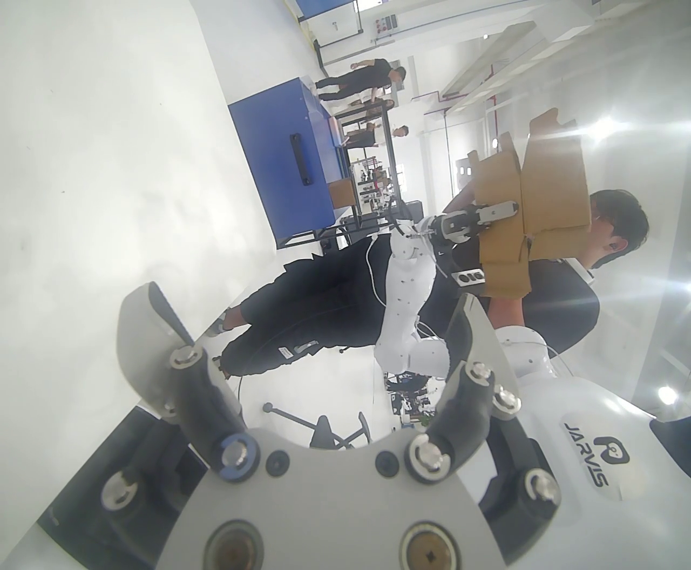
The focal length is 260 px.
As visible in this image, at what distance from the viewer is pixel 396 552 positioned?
44 millimetres

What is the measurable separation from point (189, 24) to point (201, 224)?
1.418ft

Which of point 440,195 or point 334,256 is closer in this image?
point 334,256

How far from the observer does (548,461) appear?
27.3 cm

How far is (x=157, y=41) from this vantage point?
39.3 cm

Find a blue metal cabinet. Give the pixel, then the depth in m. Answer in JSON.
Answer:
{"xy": [281, 162], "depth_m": 0.746}

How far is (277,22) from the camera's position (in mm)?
3311

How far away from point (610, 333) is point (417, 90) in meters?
6.485

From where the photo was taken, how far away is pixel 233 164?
1.862 feet

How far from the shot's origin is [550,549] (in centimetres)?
21.9

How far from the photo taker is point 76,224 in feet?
0.824

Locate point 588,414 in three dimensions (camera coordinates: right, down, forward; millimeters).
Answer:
(312, 160, 294)

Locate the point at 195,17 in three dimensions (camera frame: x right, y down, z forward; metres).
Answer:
(-0.297, -0.569, 0.497)

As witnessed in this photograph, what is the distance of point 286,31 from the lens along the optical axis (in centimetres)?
363.9

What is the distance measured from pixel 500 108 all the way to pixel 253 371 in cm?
748.8

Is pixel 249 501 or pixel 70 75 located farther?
pixel 70 75

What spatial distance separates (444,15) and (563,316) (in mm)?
6068

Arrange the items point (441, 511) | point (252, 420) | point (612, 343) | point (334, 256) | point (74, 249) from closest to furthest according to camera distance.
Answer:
point (441, 511) < point (74, 249) < point (334, 256) < point (252, 420) < point (612, 343)
